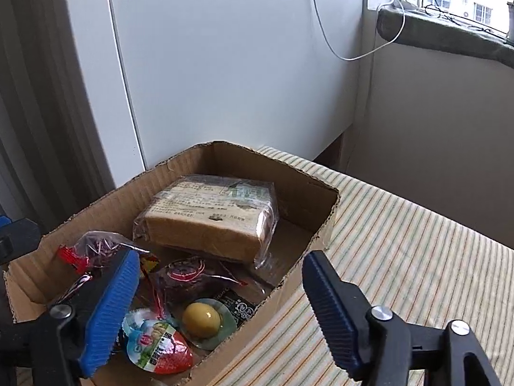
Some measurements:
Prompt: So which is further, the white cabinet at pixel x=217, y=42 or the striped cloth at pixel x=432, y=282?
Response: The white cabinet.

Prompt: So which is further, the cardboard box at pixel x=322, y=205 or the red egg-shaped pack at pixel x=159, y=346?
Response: The cardboard box.

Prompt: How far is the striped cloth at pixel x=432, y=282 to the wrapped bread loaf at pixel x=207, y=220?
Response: 21.6 centimetres.

